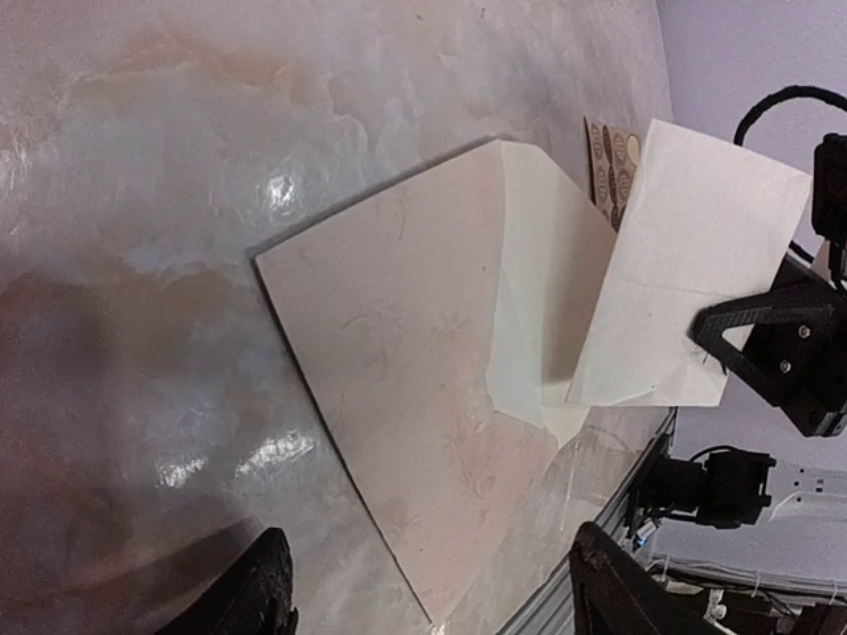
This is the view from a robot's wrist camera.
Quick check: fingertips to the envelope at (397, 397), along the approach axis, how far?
5.0 centimeters
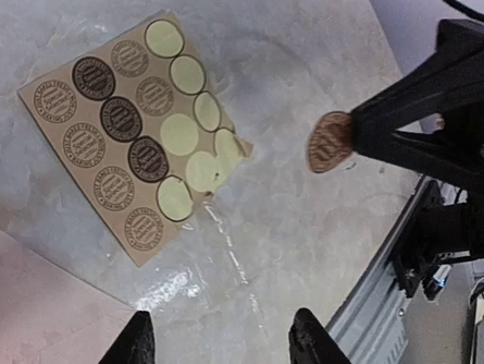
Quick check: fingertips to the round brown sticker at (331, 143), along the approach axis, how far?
6.2 centimeters
